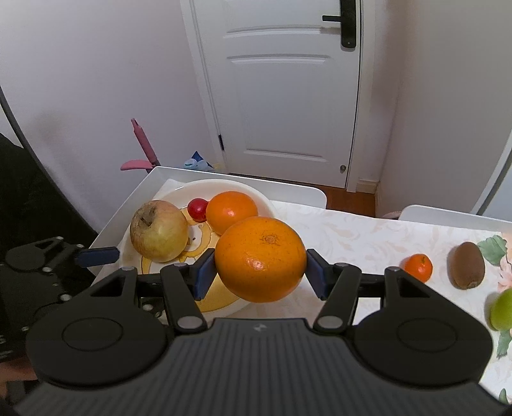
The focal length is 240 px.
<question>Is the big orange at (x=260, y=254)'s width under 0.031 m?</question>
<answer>no</answer>
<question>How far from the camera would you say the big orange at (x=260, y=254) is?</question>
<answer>0.116 m</answer>
